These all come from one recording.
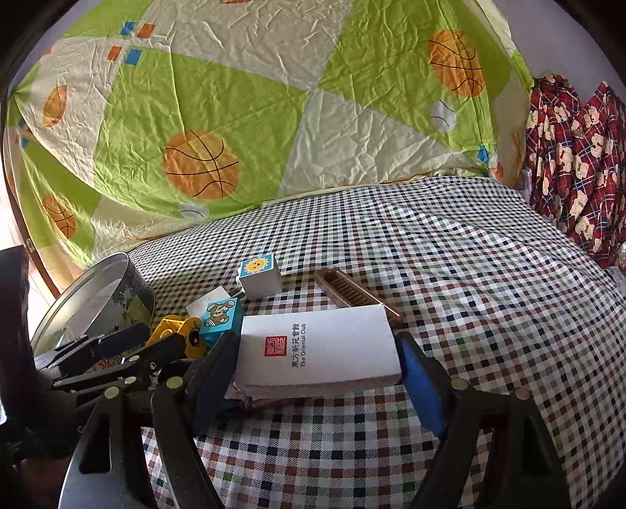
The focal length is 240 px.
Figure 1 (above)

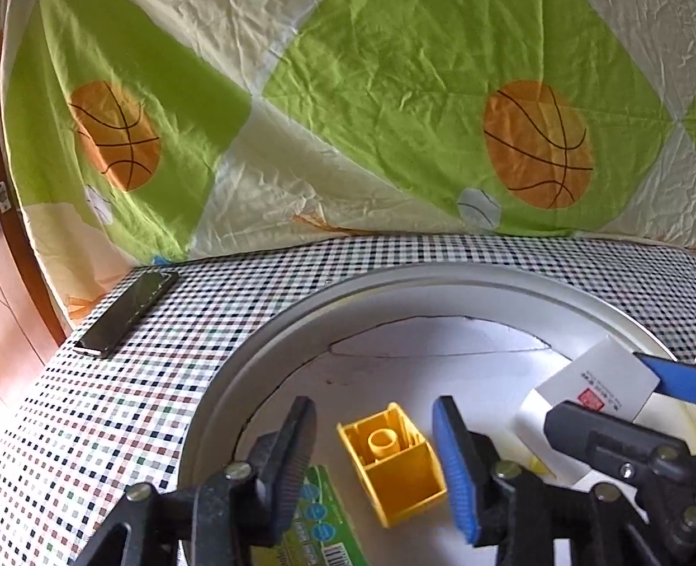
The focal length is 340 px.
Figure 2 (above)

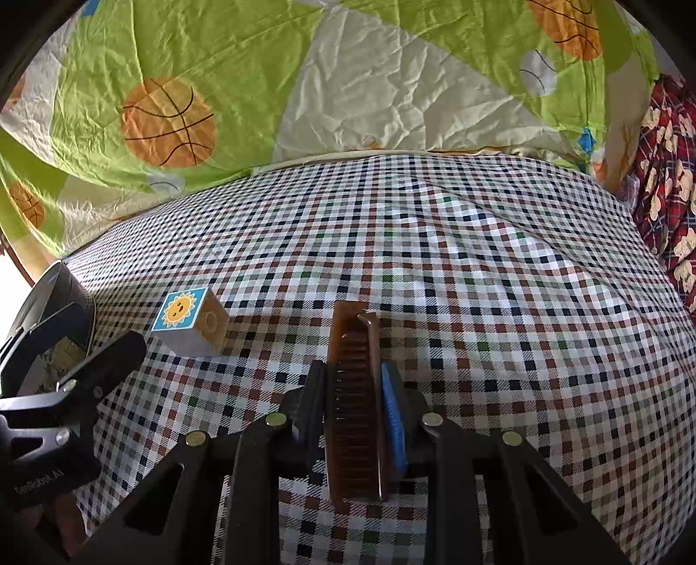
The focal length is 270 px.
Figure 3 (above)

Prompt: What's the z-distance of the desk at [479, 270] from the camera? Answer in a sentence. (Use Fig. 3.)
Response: In camera coordinates, the desk at [479, 270] has a depth of 0.167 metres.

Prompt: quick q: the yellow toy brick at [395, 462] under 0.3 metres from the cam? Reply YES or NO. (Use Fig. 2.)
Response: YES

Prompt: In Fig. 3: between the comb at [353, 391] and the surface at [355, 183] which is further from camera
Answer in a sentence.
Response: Of the pair the comb at [353, 391] and the surface at [355, 183], the one farther out is the surface at [355, 183].

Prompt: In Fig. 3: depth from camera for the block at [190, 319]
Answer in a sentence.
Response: Measured from the camera, the block at [190, 319] is 0.131 metres away.

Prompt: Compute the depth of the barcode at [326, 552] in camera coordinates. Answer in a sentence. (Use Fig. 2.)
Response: In camera coordinates, the barcode at [326, 552] has a depth of 0.109 metres.

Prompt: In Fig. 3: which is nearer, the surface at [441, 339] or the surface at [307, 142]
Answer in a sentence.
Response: Comparing the surface at [441, 339] and the surface at [307, 142], the smaller distance from the camera belongs to the surface at [441, 339].

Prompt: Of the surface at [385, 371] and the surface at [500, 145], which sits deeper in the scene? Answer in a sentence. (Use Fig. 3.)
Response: Of the pair the surface at [385, 371] and the surface at [500, 145], the one farther out is the surface at [500, 145].

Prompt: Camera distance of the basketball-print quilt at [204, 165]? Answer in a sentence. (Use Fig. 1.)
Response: Relative to the camera, the basketball-print quilt at [204, 165] sits at a depth of 0.393 metres.

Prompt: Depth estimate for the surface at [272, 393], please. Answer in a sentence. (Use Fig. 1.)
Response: Looking through the camera, the surface at [272, 393] is about 0.099 metres away.

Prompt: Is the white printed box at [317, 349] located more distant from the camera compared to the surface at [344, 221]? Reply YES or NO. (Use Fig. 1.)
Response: NO

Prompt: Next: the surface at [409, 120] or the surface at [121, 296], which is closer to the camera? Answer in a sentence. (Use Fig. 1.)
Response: Measured from the camera, the closer of the surface at [409, 120] and the surface at [121, 296] is the surface at [121, 296].

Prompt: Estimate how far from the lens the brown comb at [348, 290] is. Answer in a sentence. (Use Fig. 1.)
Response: The brown comb at [348, 290] lies at roughly 0.214 metres from the camera.

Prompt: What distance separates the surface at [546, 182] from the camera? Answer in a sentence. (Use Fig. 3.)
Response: The distance between the camera and the surface at [546, 182] comes out to 0.222 metres.

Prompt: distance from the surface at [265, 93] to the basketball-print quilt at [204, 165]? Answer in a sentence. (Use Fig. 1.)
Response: A string stretched from the surface at [265, 93] to the basketball-print quilt at [204, 165] would measure 0.177 metres.

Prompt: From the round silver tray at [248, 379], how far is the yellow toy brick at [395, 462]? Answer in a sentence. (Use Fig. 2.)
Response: The actual distance between the round silver tray at [248, 379] and the yellow toy brick at [395, 462] is close to 0.100 metres.

